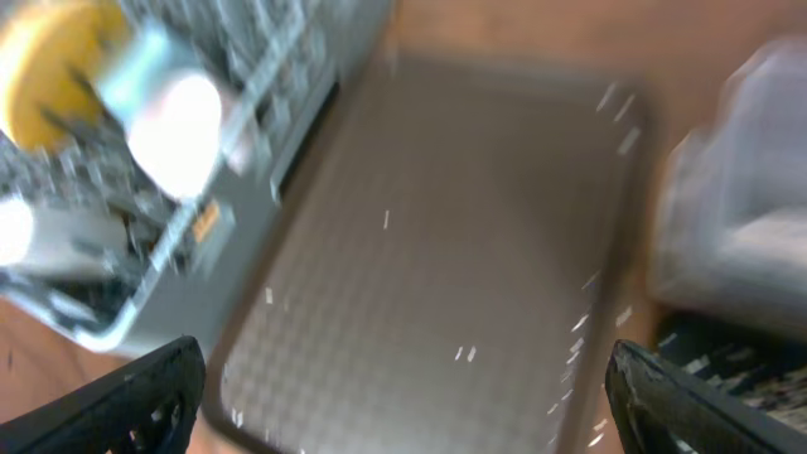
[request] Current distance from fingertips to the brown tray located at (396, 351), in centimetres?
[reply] roughly 24.3 cm
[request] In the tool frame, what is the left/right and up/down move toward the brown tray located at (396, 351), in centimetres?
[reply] left by 0.4 cm, down by 15.7 cm
